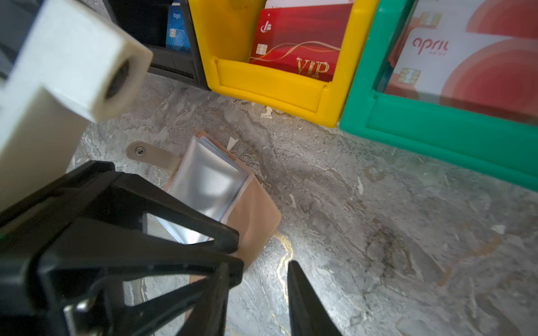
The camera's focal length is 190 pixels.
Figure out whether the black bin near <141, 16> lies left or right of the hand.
Left.
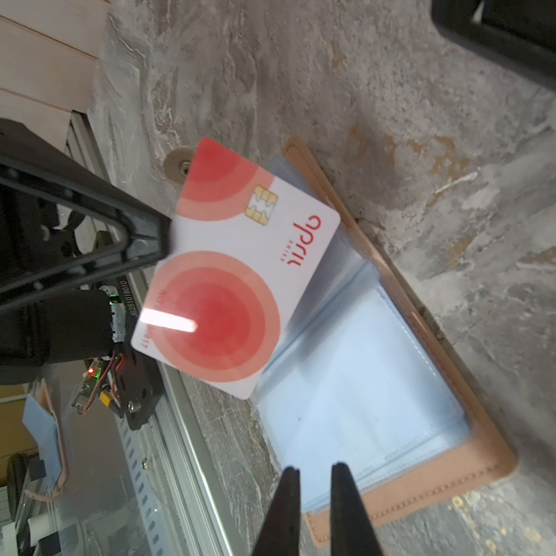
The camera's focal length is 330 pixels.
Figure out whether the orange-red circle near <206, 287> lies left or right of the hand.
Left.
